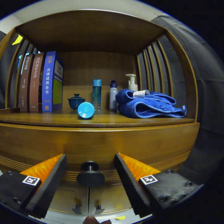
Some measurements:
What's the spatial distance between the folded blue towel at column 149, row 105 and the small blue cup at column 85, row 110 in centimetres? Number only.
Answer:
13.6
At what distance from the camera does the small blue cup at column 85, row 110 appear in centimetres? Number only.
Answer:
18.6
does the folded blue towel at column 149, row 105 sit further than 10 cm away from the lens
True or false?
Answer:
True
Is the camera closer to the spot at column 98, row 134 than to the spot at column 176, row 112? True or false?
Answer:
True
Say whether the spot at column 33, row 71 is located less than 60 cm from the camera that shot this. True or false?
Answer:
True
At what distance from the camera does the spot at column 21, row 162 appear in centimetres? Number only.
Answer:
10.7
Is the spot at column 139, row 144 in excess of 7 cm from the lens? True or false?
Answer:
True
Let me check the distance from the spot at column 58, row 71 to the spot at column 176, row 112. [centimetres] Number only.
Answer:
45.6
